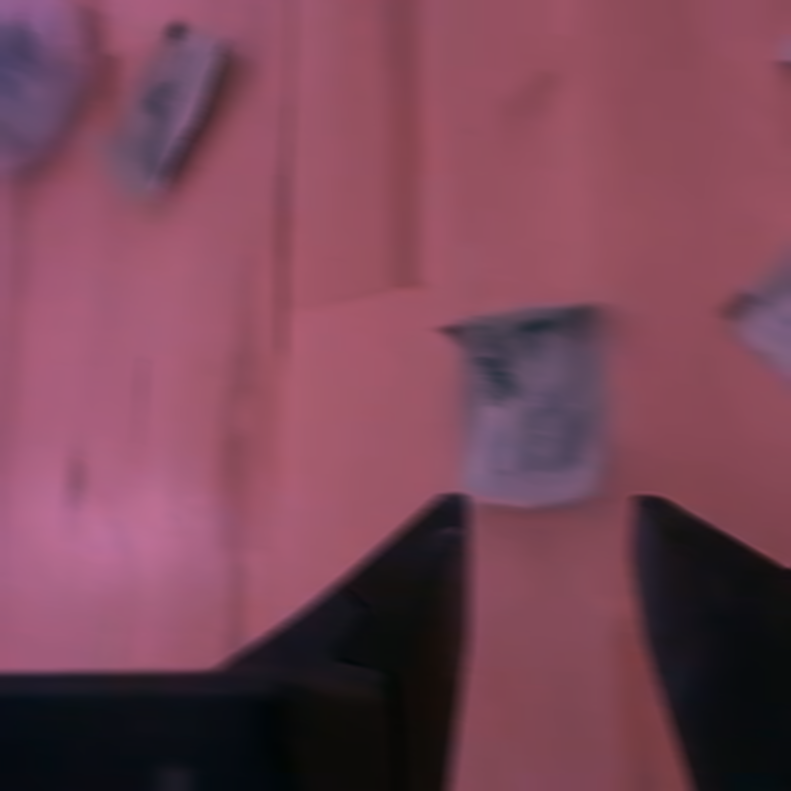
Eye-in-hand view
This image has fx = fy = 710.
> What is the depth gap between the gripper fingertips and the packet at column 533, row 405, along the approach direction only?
approx. 0.051 metres
